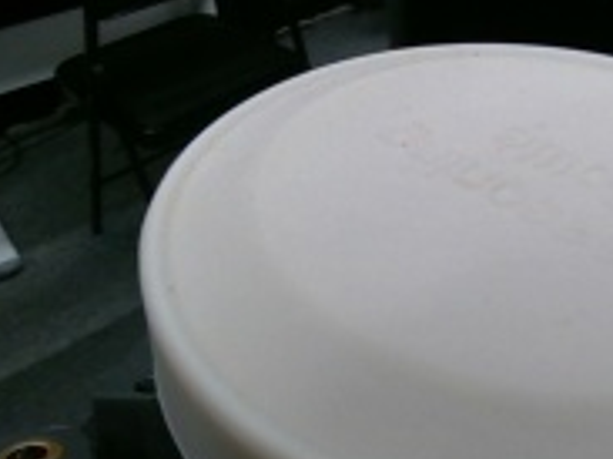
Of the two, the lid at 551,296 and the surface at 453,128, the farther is the surface at 453,128.
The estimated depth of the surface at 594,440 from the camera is 5.6 centimetres.
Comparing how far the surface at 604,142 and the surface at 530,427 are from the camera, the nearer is the surface at 530,427.
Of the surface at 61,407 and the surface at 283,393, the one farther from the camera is the surface at 61,407.
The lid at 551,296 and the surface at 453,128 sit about 3.0 centimetres from each other.
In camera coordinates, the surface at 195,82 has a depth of 144.1 centimetres.
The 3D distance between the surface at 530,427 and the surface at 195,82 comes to 143.1 centimetres.
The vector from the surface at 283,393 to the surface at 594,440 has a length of 2.7 centimetres.
